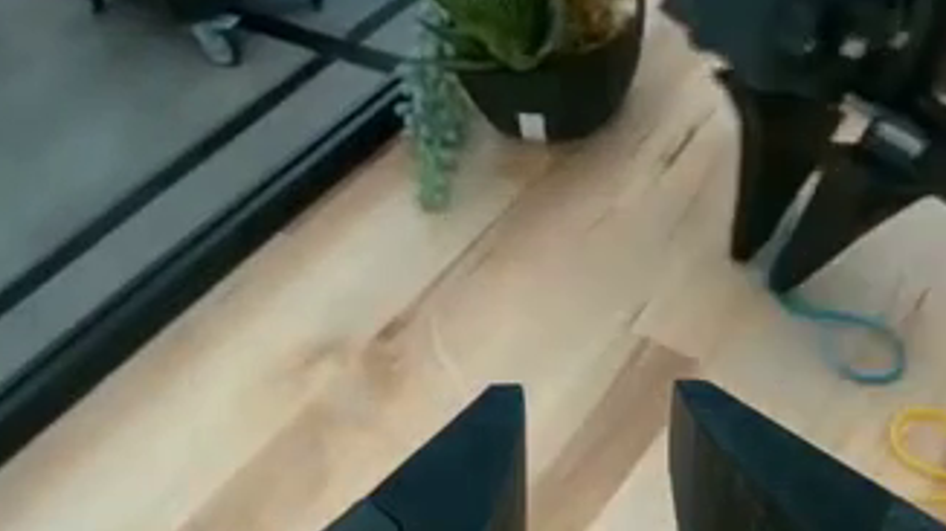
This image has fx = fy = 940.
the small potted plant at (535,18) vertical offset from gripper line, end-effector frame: 1.4 cm up
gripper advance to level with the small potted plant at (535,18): 33.7 cm
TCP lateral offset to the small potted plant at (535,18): 0.4 cm left
